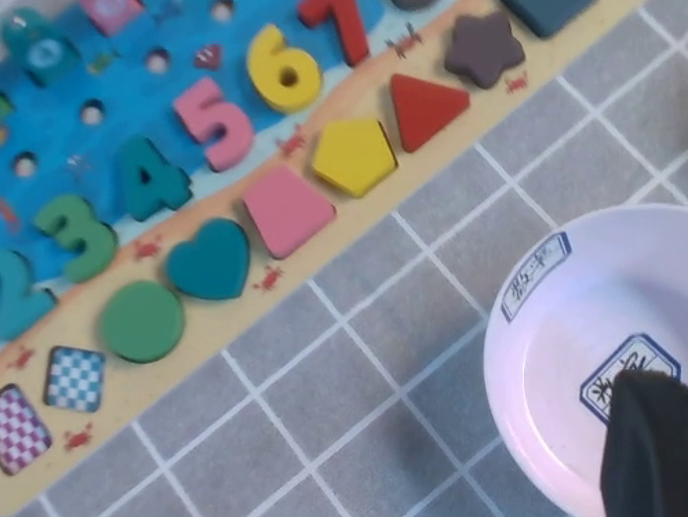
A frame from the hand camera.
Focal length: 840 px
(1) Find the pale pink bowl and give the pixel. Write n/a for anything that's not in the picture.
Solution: (641, 290)
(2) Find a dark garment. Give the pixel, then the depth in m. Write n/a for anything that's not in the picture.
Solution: n/a
